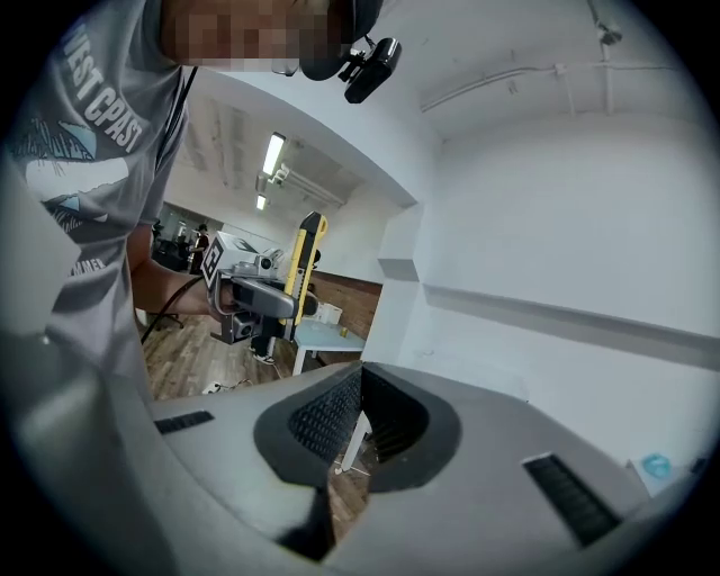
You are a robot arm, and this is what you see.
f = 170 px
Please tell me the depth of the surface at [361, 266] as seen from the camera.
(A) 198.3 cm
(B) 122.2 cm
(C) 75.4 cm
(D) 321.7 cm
(A) 198.3 cm
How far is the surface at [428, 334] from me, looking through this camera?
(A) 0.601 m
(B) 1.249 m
(B) 1.249 m
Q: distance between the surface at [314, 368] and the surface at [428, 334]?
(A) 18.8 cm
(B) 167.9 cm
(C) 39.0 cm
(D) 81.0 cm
(B) 167.9 cm
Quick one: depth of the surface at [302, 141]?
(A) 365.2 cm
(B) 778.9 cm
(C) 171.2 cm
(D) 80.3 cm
(C) 171.2 cm
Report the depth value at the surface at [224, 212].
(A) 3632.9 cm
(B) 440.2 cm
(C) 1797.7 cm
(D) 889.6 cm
(B) 440.2 cm
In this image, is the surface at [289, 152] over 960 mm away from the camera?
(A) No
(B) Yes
(B) Yes
